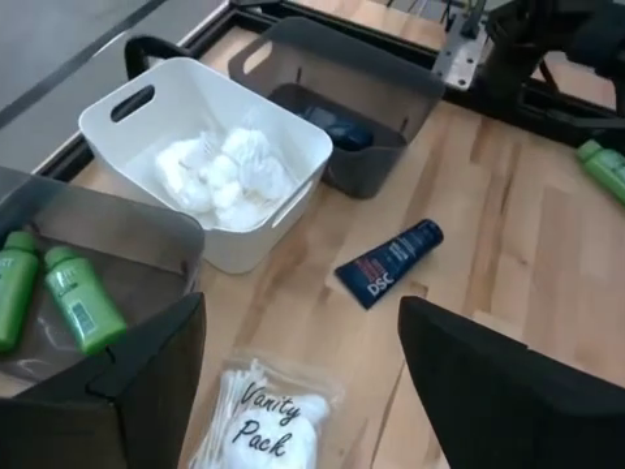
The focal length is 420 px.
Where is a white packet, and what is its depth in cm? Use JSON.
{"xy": [268, 417], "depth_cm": 29.0}
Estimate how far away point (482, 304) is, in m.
0.380
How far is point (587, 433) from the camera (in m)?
0.052
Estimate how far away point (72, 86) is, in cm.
171.5
